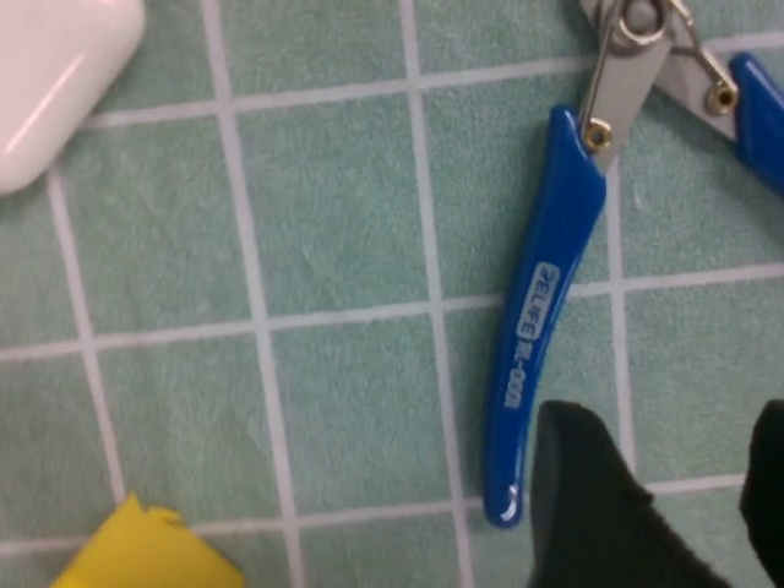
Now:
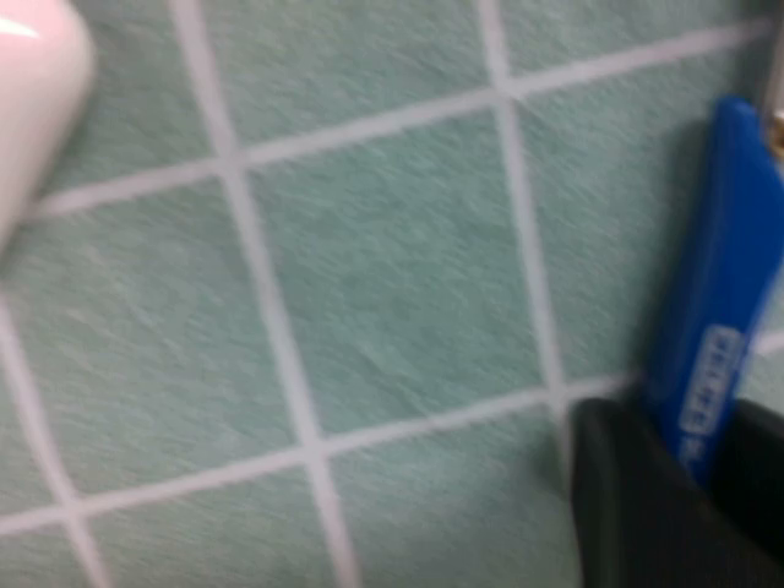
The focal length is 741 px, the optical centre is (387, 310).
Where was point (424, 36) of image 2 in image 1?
[365, 37]
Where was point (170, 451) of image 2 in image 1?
[160, 308]
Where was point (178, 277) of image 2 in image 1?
[180, 183]
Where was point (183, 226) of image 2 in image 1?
[188, 148]
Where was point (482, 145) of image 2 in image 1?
[397, 117]
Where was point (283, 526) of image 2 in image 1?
[232, 376]
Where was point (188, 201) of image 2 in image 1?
[194, 131]
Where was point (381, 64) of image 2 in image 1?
[334, 53]
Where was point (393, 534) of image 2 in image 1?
[310, 395]
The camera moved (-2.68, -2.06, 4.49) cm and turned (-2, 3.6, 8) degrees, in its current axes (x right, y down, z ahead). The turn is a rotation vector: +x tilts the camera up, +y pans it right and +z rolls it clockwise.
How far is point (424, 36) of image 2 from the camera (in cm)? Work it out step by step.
Same point in image 1: (365, 37)
Lens distortion: small
Without the rotation = (365, 37) rotated by (2, -3.6, -8) degrees = (277, 15)
Parallax in x = 277 - 424 = -147 px
Pixels from centre = 277 - 387 = -110 px
Depth = (focal length · move right - pixels from centre · move ahead) / parallax = (741 · (-2.68) - (-110) · 4.49) / (-147) = (-1985.88 - (-493.9)) / (-147) = -1491.98 / (-147) = 10.1 cm
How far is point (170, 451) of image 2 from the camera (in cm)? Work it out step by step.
Same point in image 1: (160, 308)
Lens distortion: small
Without the rotation = (160, 308) rotated by (2, -3.6, -8) degrees = (108, 317)
Parallax in y = 317 - 451 = -134 px
Pixels from centre = 317 - 310 = 7 px
Depth = (focal length · move down - pixels from centre · move ahead) / parallax = (741 · (-2.06) - 7 · 4.49) / (-134) = (-1526.46 - 31.43) / (-134) = -1557.89 / (-134) = 11.6 cm
